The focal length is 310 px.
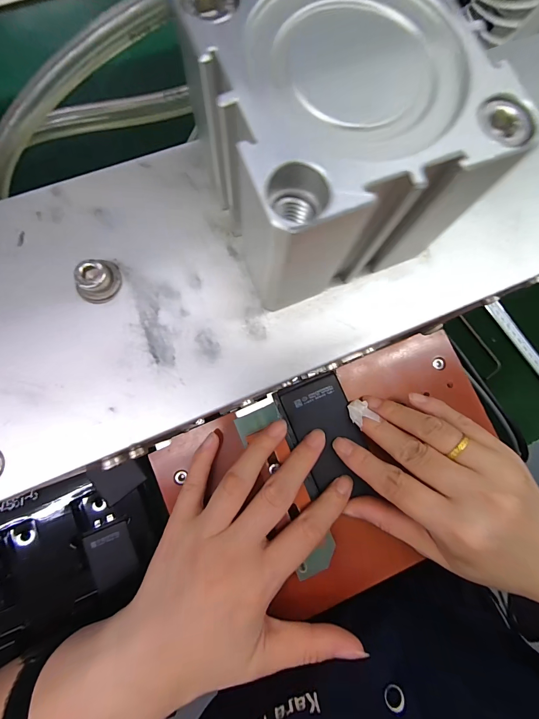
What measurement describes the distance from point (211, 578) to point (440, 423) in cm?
15.3

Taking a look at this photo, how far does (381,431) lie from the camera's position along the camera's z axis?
199mm

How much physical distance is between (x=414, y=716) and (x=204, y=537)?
0.527 ft

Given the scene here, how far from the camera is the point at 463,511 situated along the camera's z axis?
0.160 meters

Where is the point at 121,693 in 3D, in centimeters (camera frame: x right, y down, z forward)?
(-7.7, 17.4, 16.2)

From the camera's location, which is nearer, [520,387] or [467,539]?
[467,539]

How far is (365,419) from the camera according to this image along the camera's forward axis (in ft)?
0.672

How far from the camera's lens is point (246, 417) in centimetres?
20.8

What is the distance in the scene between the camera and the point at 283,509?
17.6 cm

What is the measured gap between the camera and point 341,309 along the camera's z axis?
0.091 meters

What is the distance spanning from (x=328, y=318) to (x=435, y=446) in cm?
13.6

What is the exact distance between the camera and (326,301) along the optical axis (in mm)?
91

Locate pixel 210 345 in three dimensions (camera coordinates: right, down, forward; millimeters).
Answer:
(-16, -4, 87)

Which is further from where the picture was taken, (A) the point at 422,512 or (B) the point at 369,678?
(B) the point at 369,678

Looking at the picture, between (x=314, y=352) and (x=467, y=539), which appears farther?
(x=467, y=539)

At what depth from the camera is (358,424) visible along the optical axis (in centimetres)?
20.7

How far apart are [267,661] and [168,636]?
55 millimetres

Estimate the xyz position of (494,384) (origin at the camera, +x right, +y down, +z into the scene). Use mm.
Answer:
(250, 28, 347)

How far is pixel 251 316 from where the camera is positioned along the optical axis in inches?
3.53

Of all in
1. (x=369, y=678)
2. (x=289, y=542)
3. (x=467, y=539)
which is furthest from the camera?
(x=369, y=678)

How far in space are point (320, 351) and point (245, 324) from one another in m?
0.023

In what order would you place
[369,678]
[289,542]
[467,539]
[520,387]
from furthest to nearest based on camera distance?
[520,387]
[369,678]
[289,542]
[467,539]
